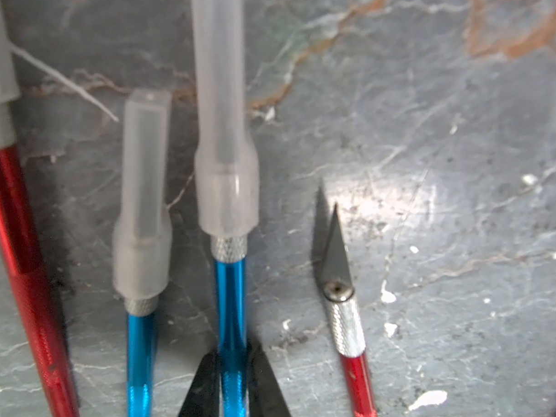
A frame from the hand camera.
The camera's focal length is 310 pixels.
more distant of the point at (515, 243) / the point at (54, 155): point at (515, 243)
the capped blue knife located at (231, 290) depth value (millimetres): 75
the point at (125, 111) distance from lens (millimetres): 56
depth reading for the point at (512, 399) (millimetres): 117
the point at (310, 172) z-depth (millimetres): 68
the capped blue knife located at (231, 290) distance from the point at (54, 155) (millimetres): 49
